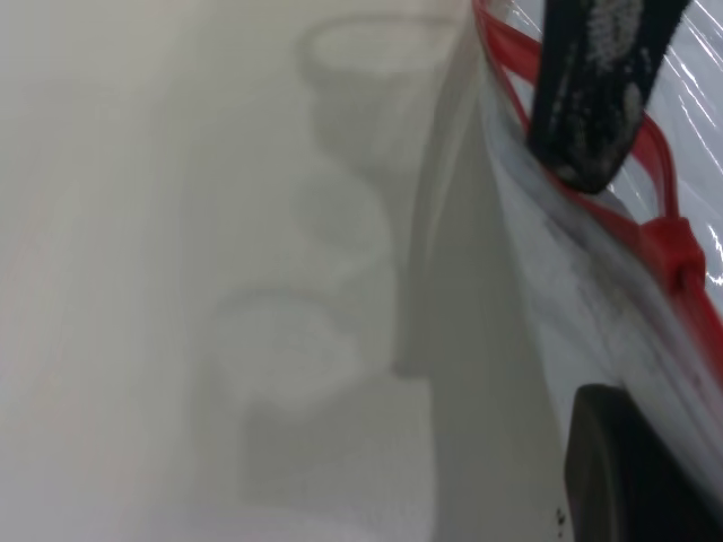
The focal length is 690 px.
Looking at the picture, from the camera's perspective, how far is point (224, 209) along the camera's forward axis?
0.808 feet

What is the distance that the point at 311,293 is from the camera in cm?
23.4

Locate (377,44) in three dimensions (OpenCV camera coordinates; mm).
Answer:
(4, -96, 285)

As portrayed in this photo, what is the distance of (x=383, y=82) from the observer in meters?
0.276

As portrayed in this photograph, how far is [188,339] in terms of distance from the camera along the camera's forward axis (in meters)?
0.223

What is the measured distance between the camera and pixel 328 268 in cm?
23.8

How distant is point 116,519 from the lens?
0.197 metres

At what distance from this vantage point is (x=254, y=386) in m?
0.218

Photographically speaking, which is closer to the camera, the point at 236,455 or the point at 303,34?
the point at 236,455

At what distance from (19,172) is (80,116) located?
31 millimetres

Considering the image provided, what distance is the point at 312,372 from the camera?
8.69 inches

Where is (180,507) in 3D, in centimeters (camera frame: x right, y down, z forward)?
(-5.4, 6.5, 20.0)

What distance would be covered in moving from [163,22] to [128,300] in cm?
12.7

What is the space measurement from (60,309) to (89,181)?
5.1 centimetres

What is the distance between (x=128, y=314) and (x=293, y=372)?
0.057 m

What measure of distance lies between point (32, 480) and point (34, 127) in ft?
0.431

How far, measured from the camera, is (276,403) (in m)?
0.216

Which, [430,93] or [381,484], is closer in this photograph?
[381,484]

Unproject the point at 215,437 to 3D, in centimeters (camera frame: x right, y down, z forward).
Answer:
(-4.7, 4.8, 21.0)

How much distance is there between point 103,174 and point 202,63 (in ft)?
0.203
